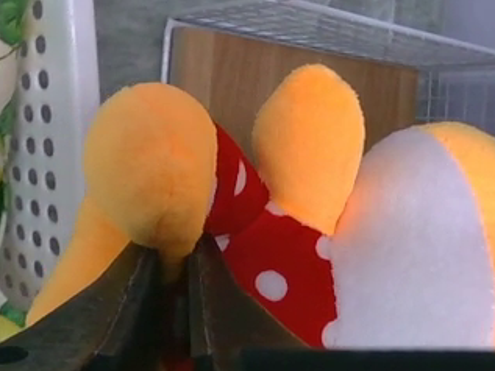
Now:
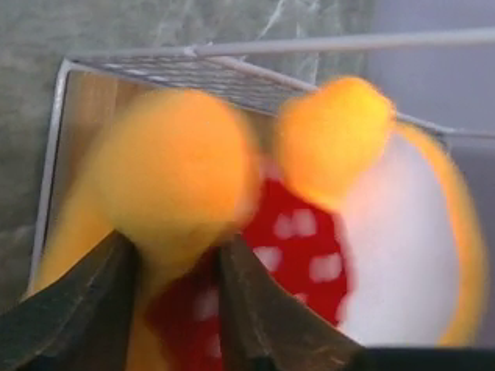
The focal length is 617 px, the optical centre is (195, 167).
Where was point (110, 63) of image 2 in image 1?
[205, 17]
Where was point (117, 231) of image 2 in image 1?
moved
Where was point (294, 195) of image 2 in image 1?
moved
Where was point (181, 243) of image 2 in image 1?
moved
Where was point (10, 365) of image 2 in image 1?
on the gripper
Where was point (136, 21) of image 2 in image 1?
out of view
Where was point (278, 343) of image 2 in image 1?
on the gripper
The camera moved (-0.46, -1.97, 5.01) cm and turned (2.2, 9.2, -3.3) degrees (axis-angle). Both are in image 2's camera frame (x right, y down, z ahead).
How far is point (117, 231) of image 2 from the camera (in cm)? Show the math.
In image 1: it moved, so can't triangulate
Depth by eye ≈ 14.2 cm
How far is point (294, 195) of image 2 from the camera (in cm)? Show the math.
In image 1: it moved, so can't triangulate
Depth by eye ≈ 16.1 cm
